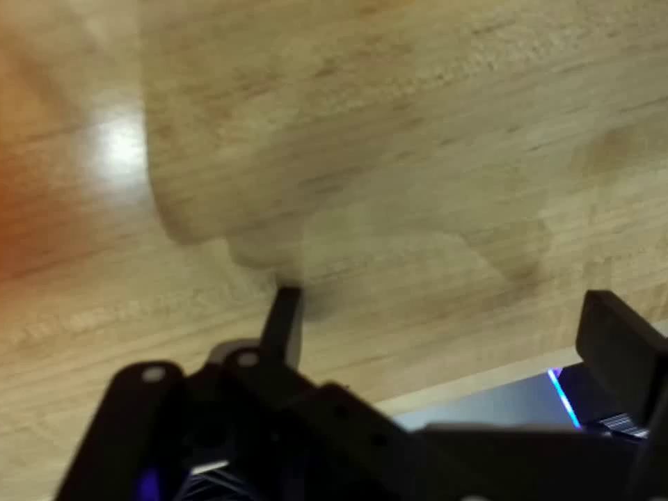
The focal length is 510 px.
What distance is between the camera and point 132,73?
0.320ft

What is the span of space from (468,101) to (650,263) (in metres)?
0.106

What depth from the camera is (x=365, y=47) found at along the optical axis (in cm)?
10.3

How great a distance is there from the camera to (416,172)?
12.7cm

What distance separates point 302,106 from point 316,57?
0.035 feet

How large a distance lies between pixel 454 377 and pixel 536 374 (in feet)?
0.132

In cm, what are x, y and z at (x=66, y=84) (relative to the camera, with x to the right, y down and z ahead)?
(-5.0, -3.1, 9.7)

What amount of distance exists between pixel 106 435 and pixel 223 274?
0.184ft

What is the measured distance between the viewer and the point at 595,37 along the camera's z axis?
111 millimetres

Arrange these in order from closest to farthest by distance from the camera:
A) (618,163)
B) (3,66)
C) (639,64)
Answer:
(3,66)
(639,64)
(618,163)

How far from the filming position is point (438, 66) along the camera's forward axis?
108 millimetres

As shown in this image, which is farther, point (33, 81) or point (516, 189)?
point (516, 189)

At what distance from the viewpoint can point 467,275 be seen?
159 millimetres

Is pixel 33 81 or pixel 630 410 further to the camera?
pixel 630 410

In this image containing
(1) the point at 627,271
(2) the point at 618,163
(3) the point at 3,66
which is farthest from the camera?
(1) the point at 627,271

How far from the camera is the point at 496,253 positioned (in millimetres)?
155

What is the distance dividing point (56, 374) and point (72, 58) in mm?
99

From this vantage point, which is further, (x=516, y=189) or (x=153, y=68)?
(x=516, y=189)

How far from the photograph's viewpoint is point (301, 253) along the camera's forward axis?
138 mm

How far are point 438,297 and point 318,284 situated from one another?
1.64 inches

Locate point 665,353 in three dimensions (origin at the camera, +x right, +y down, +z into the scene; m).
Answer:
(0.080, 0.025, 0.121)

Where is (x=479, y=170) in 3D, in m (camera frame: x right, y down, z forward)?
(0.037, -0.021, 0.130)

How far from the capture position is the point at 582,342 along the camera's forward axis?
15.7cm
